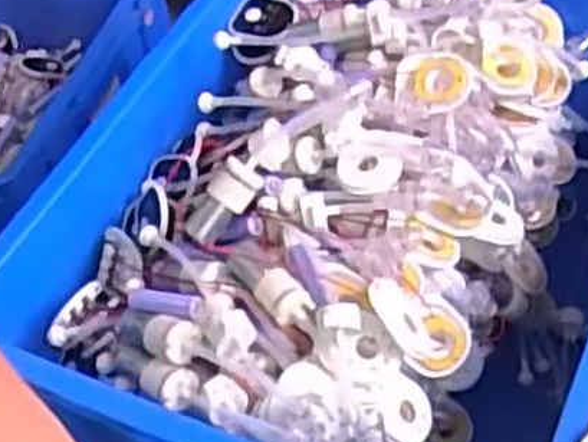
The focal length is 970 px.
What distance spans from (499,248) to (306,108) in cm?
18.5

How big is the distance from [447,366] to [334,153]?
174 mm

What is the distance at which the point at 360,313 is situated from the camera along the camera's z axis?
0.62 meters

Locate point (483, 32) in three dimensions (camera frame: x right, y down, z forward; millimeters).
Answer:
(146, -145, 732)

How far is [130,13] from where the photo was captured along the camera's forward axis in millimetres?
1241

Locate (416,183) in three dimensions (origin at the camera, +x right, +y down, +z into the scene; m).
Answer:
(0.087, -0.026, 0.678)

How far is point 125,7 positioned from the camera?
4.056 ft

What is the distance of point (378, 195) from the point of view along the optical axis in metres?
0.68

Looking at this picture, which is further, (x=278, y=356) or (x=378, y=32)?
(x=378, y=32)

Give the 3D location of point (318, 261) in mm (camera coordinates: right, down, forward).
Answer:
(17, 27, 659)

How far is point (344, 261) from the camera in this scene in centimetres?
66.1

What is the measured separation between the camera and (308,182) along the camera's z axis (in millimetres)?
709

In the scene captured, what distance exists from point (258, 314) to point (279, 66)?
227 millimetres

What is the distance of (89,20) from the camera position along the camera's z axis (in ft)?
4.53

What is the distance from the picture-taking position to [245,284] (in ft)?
2.10

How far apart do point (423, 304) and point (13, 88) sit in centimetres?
83.1

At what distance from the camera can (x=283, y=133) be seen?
2.278ft

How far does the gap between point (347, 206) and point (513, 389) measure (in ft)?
0.76

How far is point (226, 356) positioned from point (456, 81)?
27.3 centimetres

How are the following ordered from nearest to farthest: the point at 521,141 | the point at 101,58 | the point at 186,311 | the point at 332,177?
the point at 186,311 < the point at 332,177 < the point at 521,141 < the point at 101,58

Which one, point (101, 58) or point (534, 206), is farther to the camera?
point (101, 58)

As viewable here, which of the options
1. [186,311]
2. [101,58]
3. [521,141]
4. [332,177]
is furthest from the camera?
[101,58]

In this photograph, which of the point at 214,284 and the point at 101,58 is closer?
the point at 214,284
